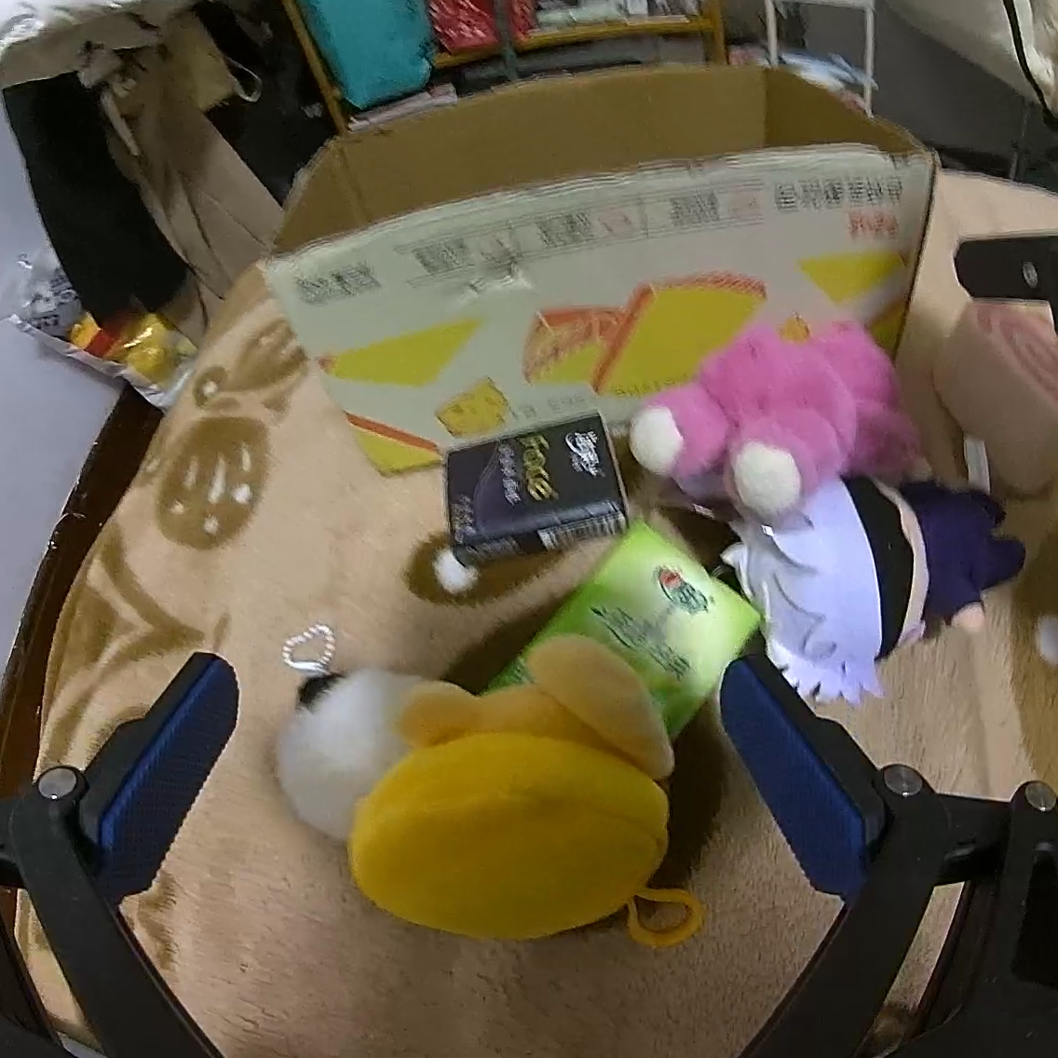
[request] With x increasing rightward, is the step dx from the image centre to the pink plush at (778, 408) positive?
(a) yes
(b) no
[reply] a
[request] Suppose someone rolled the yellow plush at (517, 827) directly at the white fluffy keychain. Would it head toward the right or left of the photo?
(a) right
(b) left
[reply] b
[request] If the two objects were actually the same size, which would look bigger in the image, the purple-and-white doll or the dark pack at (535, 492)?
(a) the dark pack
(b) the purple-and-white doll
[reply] b
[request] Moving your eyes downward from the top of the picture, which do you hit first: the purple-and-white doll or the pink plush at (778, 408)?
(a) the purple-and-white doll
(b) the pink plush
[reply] b
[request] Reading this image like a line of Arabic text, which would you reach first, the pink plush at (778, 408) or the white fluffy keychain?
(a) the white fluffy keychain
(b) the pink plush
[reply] b
